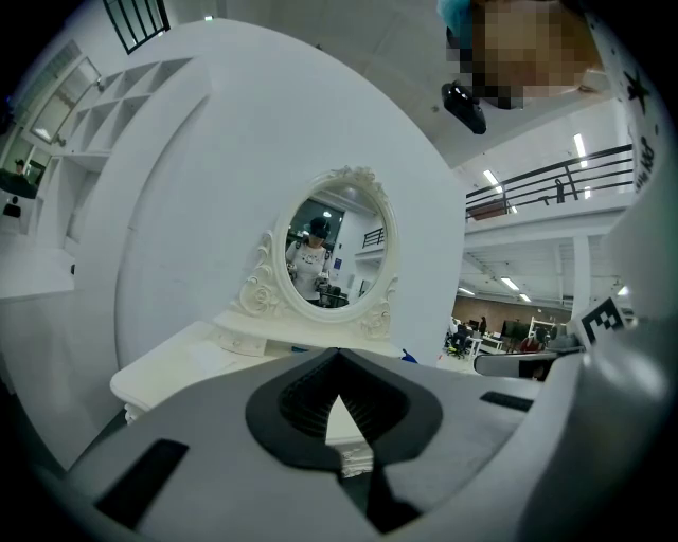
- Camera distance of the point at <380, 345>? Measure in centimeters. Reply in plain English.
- Looking through the camera, the point at <380, 345> is about 65.9 centimeters away.
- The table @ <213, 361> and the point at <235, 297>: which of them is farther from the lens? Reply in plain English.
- Comparing the point at <235, 297> and the table @ <213, 361>, the more distant object is the point at <235, 297>.
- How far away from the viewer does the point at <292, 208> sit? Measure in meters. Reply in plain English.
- The point at <292, 208> has a depth from the camera of 0.599 meters.
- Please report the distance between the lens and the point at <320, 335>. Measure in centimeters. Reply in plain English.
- The point at <320, 335> appears at a camera distance of 59.3 centimeters.
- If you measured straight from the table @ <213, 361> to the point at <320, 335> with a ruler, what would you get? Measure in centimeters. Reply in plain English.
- The distance from the table @ <213, 361> to the point at <320, 335> is 37.3 centimeters.
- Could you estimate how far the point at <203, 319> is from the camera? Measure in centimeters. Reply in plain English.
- From the viewpoint of this photo, the point at <203, 319> is 51.2 centimeters away.
